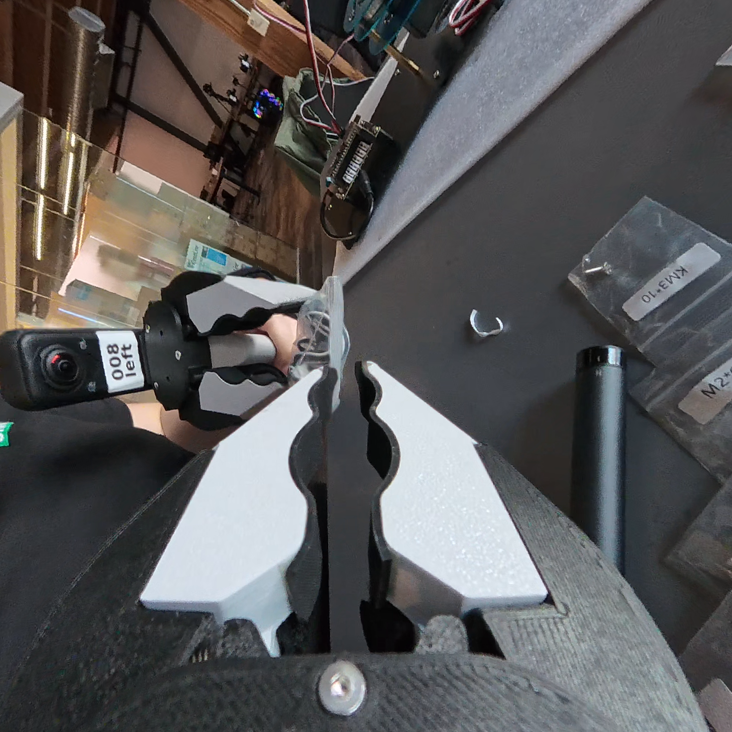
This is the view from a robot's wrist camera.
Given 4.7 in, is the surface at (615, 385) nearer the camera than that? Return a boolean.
False
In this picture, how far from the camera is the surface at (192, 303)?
In this image, the depth of the surface at (192, 303) is roughly 9.6 in.
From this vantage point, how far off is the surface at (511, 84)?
The surface at (511, 84) appears at a camera distance of 11.1 in.
